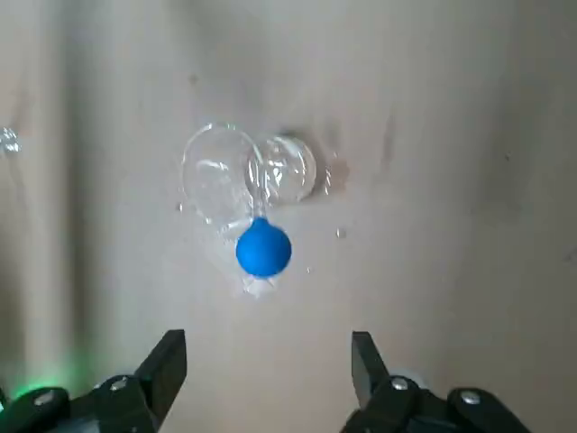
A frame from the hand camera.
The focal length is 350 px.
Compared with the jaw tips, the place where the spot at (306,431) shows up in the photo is lower.
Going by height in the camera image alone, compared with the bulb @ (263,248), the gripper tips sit lower.
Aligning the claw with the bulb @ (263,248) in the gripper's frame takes 7 millimeters left and 31 millimeters up.
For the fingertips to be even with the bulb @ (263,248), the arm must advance 54 millimeters.
